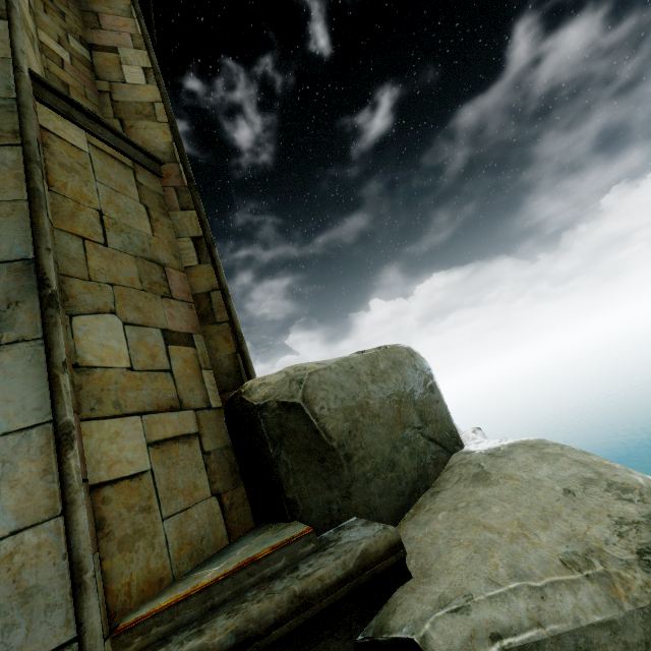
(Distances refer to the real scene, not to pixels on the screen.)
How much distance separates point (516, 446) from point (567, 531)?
3.65 feet

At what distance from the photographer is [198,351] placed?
351 centimetres

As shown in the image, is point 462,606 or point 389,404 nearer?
point 462,606

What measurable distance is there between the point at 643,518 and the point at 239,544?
8.92 ft

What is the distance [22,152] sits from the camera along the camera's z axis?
2570mm

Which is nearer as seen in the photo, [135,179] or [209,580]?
[209,580]

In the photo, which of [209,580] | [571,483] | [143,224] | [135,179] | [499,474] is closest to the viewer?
[209,580]

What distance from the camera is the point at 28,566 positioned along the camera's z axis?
1660 millimetres

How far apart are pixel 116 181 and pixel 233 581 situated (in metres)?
3.97

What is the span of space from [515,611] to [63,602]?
7.39 ft

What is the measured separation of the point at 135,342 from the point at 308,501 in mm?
2022

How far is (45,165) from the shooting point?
2.90m

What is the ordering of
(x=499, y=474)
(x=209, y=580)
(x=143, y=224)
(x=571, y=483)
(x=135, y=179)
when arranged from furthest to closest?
1. (x=135, y=179)
2. (x=143, y=224)
3. (x=499, y=474)
4. (x=571, y=483)
5. (x=209, y=580)

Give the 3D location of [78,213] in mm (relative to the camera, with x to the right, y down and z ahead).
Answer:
(-2259, -1029, 2980)

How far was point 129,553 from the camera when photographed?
2100 mm

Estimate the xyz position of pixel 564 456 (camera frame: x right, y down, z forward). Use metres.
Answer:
(1.97, 1.08, 2.69)

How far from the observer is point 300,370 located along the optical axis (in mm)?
3004

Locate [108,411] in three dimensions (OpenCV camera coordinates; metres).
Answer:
(-1.60, 0.63, 2.39)

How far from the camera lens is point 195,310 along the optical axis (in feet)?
12.4

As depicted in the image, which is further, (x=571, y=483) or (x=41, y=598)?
(x=571, y=483)

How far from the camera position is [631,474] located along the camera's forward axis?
2314mm

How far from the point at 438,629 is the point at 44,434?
237 cm

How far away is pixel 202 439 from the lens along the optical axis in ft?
9.91
